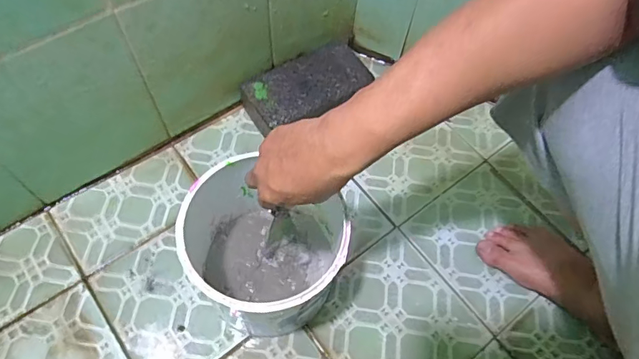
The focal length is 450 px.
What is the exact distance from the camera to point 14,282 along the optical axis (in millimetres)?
611

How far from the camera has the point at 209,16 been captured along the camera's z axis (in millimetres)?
604

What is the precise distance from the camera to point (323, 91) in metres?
0.74

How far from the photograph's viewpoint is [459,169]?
74.3 cm

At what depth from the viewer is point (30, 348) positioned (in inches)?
22.53

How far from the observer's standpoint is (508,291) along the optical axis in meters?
0.65

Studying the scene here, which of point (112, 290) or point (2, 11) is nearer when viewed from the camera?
point (2, 11)

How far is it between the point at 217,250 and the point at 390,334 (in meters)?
0.26

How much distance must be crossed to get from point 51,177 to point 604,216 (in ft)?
2.22

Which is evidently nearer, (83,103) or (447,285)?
(83,103)

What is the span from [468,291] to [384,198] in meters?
0.18

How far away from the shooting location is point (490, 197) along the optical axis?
28.51 inches

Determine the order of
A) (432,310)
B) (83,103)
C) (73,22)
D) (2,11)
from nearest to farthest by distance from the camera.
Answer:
(2,11)
(73,22)
(83,103)
(432,310)

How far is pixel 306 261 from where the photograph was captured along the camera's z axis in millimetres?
609

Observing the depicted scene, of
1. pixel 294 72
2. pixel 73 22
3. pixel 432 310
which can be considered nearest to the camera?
pixel 73 22

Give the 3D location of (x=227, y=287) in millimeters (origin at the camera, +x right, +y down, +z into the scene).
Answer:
(-122, 142, 589)

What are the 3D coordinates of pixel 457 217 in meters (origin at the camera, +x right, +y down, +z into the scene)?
(0.217, 0.059, 0.702)

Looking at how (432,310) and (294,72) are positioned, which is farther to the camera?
(294,72)

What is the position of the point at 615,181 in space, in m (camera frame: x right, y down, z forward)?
(0.239, 0.001, 0.360)

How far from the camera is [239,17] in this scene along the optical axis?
0.64 m

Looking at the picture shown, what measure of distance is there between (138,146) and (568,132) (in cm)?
58.6

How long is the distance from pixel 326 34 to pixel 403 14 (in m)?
0.13

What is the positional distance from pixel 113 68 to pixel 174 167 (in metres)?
0.20
